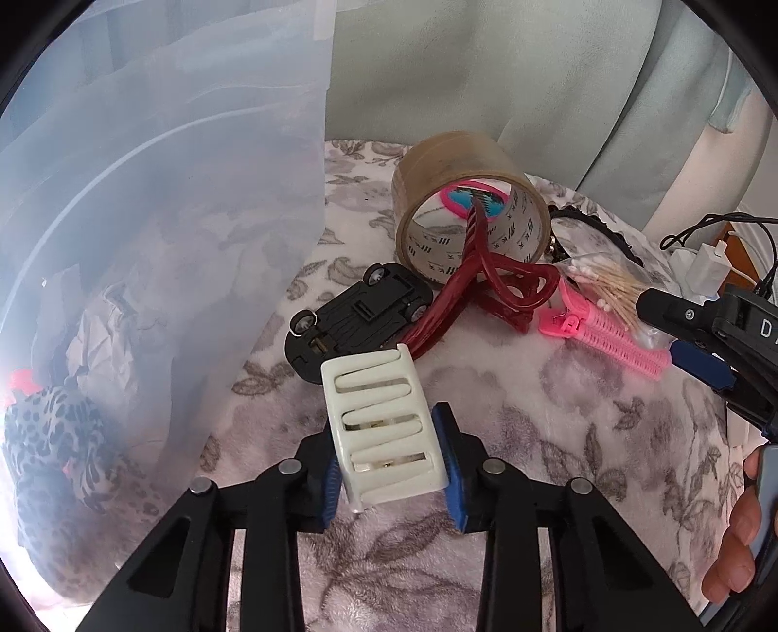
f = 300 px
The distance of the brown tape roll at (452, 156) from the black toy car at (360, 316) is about 91 mm.
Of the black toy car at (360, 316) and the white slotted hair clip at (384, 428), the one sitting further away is the black toy car.
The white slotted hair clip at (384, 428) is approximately 32 mm in width.
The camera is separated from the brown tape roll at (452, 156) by 124 mm.
